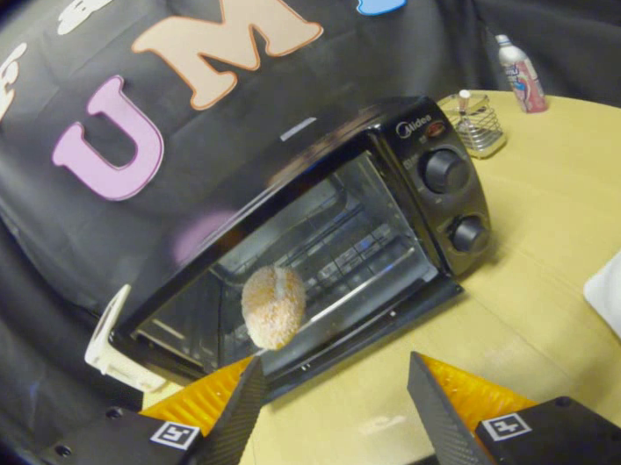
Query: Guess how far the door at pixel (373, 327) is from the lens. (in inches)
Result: 9.6 in.
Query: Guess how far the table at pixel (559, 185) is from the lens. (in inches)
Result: 10.9 in.
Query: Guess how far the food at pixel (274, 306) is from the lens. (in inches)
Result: 8.4 in.
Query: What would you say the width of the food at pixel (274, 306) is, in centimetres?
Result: 5.2 cm.
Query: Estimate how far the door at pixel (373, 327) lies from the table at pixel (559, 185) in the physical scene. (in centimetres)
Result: 30.5 cm.
